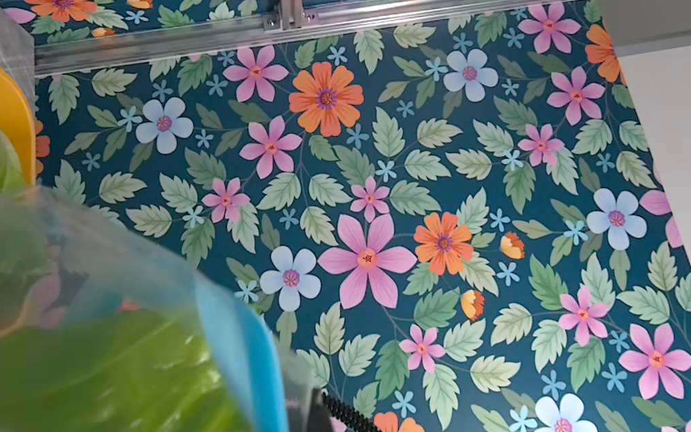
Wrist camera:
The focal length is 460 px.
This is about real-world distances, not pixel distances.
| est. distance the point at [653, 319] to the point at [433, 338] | 33.5 centimetres. |
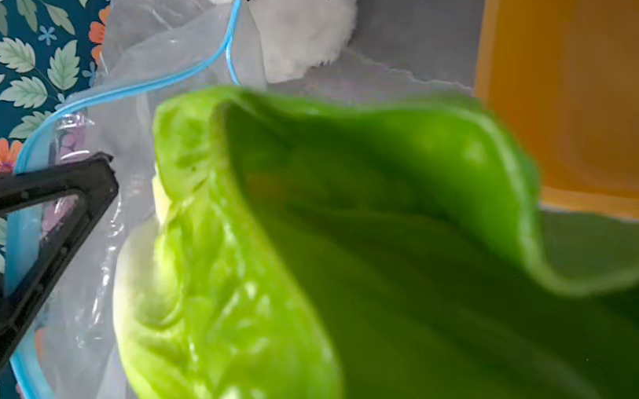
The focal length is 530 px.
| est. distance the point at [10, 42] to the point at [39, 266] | 68.3 centimetres. |
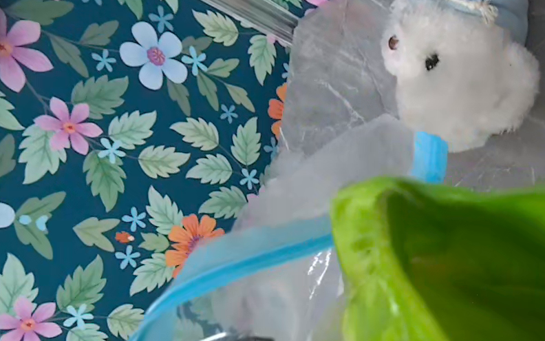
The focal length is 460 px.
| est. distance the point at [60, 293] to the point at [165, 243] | 14.7 centimetres. |
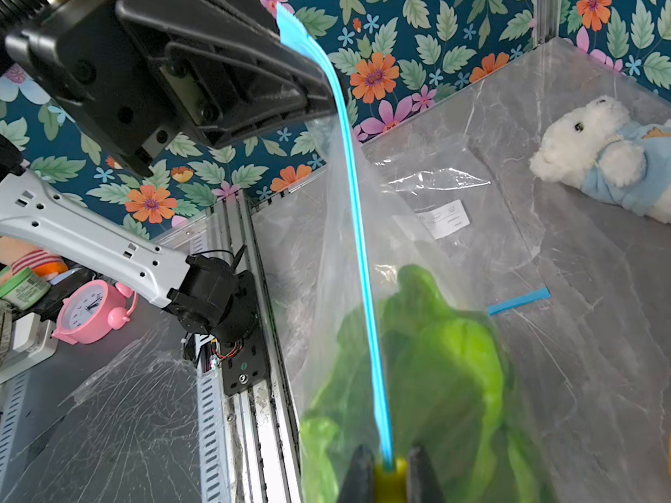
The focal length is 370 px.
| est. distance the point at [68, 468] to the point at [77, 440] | 3.8 centimetres. |
